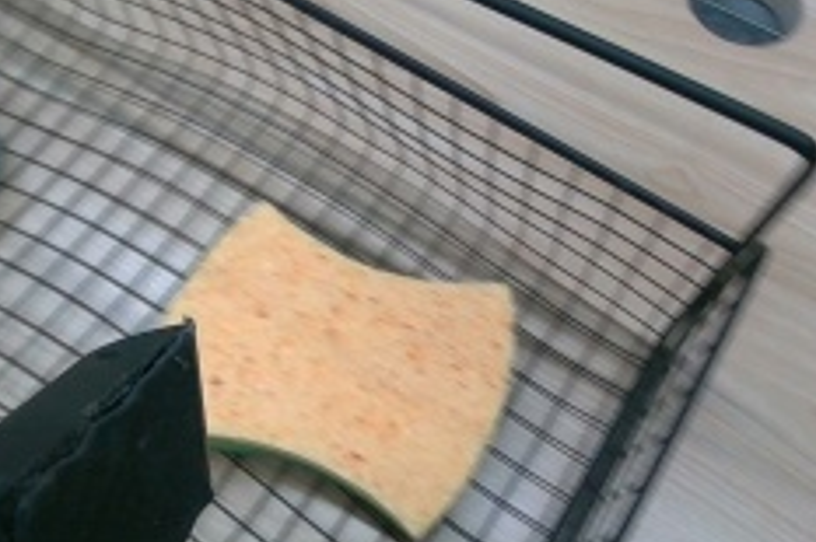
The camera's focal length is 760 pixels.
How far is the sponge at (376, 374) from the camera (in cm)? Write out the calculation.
True size ≈ 10.0 cm
Opposite edges: (184, 286), (495, 430)
Size in pixels = √((495 − 184)² + (430 − 286)²) = 343 px
Distance = focal length × true size ÷ size in pixels = 760 × 10.0 ÷ 343 = 22.2 cm
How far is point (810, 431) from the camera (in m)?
0.245
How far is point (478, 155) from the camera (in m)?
0.278
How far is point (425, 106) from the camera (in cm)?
27.9
